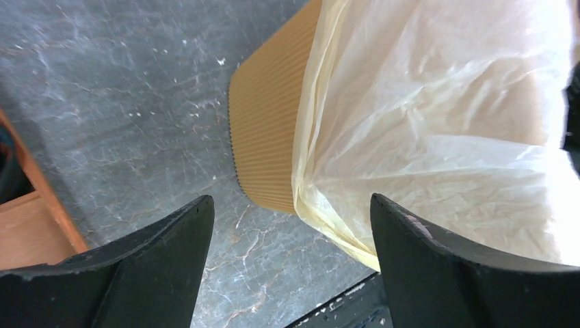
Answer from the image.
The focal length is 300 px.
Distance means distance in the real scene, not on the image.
How long would a straight line from pixel x=20, y=315 to pixel x=406, y=196 be? Round it.
~16 centimetres

Work out which of pixel x=139, y=196 and pixel x=475, y=177 is closer to the camera.
pixel x=475, y=177

Which one is less deep in the scene, pixel x=295, y=186 or pixel x=406, y=196?
pixel x=406, y=196

Which is the more faraway one, pixel x=20, y=315 or pixel x=451, y=246?
pixel x=451, y=246

Checking: how far is pixel x=142, y=150 from my camera right now? Round it.
~30 centimetres

